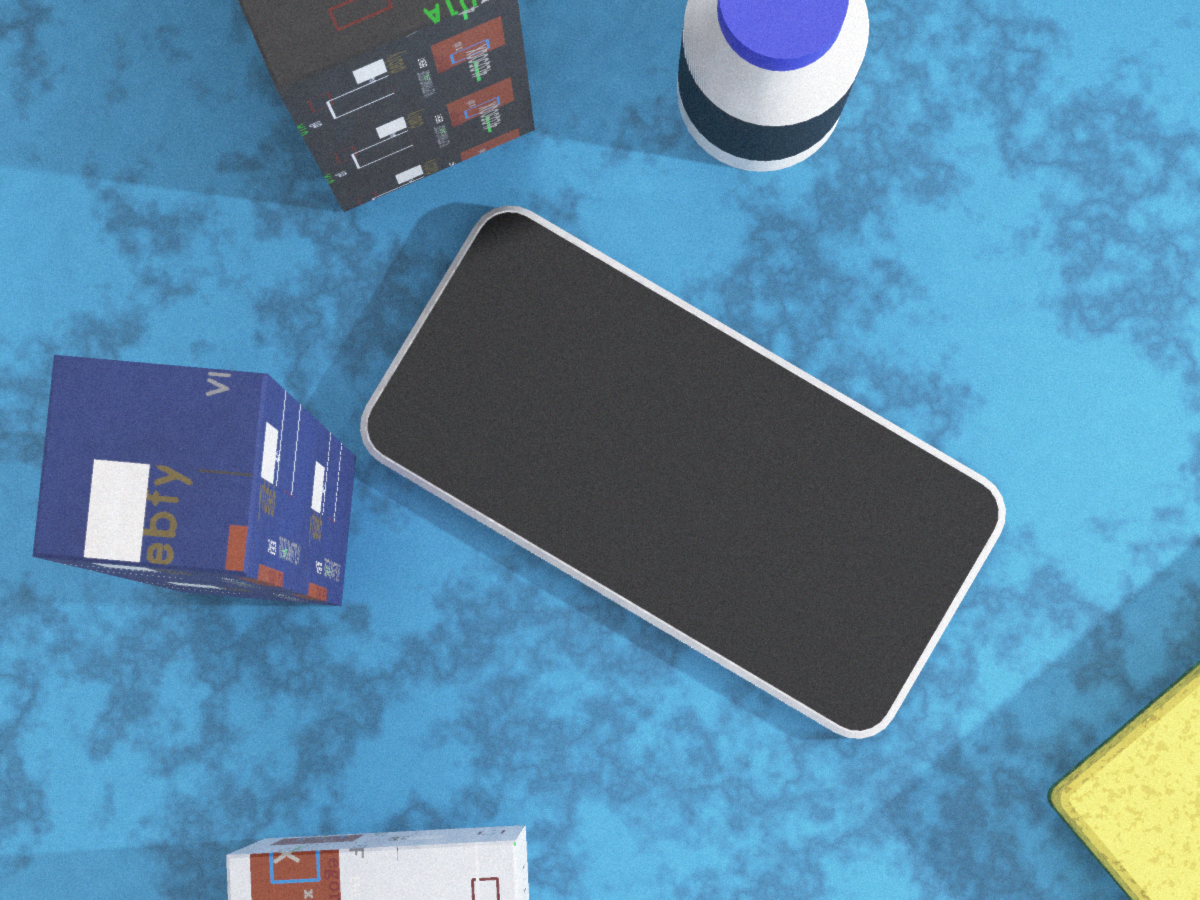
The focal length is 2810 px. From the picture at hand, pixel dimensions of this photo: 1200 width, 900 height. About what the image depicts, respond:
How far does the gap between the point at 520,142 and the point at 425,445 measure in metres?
0.09

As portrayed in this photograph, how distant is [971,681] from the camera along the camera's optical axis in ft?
2.40

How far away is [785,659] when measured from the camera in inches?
28.53

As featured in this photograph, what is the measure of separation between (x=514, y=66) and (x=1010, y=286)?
15.7 cm

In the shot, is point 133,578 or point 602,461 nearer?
point 133,578

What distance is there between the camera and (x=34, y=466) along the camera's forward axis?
29.05 inches

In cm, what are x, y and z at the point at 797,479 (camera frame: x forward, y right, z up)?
(72.9, 5.1, -0.8)

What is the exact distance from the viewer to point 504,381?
731 millimetres

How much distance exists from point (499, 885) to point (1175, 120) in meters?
0.27

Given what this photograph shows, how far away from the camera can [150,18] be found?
2.454 feet

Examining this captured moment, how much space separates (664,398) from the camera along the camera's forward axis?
2.397ft

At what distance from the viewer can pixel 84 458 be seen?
0.54m

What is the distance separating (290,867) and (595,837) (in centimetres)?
10.4

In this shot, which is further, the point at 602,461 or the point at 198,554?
the point at 602,461

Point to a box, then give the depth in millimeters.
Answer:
[192, 482], 543 millimeters

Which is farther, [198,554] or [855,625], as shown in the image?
[855,625]

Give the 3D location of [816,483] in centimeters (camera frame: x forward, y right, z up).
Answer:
(72.8, 5.6, -0.9)

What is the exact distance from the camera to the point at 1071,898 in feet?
2.39
